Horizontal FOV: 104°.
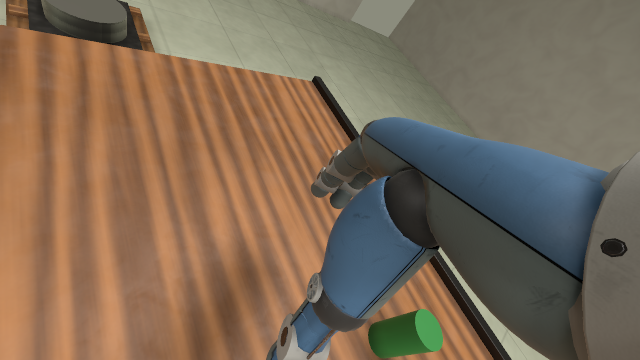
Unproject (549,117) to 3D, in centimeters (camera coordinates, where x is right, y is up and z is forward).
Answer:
(397.4, 108.2, 433.0)

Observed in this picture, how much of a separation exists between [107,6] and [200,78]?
1449 millimetres

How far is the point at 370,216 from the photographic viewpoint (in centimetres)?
11.7

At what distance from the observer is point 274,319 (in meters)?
0.41

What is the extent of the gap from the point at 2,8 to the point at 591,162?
674.3 centimetres

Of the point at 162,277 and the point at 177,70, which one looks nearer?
the point at 162,277

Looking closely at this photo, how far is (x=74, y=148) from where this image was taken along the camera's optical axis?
40.4 cm

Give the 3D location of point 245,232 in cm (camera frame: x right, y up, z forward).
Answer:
(-14.0, -9.9, 47.0)

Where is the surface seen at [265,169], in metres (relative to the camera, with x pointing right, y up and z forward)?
(-0.127, 0.025, 0.585)

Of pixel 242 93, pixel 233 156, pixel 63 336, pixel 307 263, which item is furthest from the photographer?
pixel 242 93

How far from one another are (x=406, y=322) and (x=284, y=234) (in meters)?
0.27

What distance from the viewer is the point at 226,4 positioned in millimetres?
2847

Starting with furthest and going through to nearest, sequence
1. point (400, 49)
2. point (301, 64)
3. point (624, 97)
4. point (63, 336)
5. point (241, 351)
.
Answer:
point (400, 49) > point (624, 97) > point (301, 64) > point (241, 351) > point (63, 336)

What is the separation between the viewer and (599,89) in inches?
152.53

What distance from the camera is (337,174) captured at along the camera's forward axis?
261 mm

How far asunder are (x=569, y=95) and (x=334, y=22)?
4172 millimetres

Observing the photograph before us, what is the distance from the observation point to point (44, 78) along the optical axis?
0.44 m

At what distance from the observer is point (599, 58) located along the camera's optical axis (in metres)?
3.84

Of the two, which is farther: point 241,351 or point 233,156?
point 233,156

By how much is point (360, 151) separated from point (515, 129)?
5.85 metres

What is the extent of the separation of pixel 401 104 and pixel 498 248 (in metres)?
4.23

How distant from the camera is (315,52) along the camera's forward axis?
11.051 ft

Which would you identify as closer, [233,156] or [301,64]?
[233,156]
